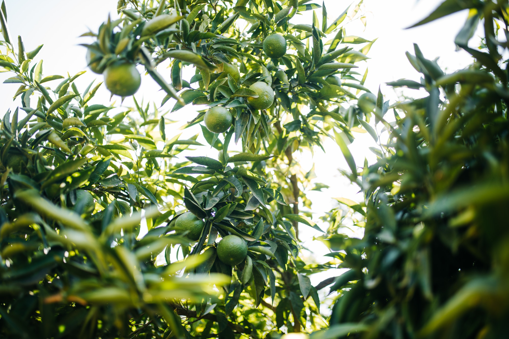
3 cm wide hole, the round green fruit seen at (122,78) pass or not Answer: No.
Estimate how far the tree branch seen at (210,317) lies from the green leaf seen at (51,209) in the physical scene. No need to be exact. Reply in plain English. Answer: Estimated: 59 cm.
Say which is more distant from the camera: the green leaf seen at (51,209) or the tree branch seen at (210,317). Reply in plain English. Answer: The tree branch is further away.
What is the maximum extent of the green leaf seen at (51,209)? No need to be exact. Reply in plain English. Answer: close to 9 cm
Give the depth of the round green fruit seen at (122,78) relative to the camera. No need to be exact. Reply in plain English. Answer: Estimated at 53 cm.
